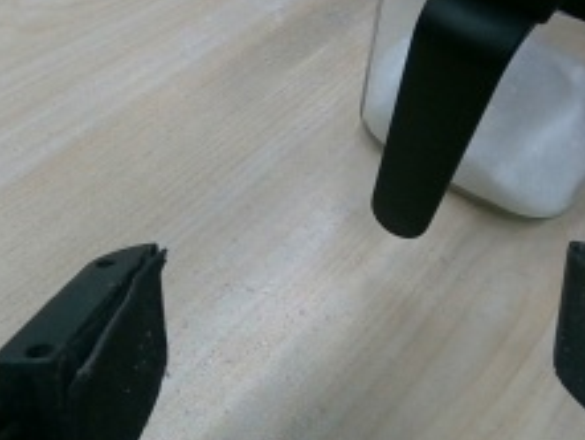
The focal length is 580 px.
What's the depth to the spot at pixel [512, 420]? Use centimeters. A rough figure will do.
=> Roughly 13 cm from the viewpoint.
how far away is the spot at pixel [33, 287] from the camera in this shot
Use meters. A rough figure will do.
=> Somewhere near 0.15 m.
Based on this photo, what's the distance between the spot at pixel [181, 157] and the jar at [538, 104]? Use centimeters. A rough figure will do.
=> I'd say 10 cm.
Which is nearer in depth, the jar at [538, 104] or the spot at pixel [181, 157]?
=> The closer one is the jar at [538, 104].
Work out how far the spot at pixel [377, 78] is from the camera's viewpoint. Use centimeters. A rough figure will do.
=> I'd estimate 17 cm.
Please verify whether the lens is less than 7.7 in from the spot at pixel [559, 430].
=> yes
